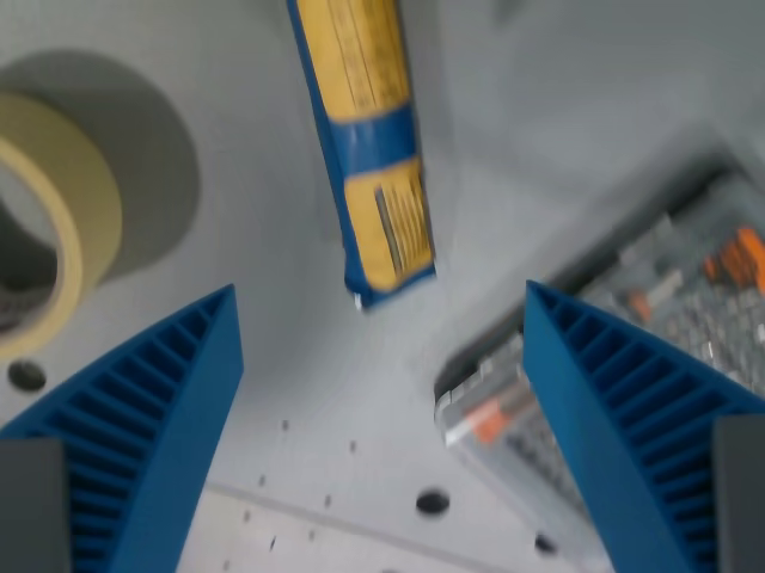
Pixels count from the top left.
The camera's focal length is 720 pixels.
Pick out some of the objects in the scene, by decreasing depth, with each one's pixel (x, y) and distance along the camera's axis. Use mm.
- clear plastic box: [686, 272], 312 mm
- masking tape roll: [74, 185], 272 mm
- blue and yellow packet: [352, 51], 258 mm

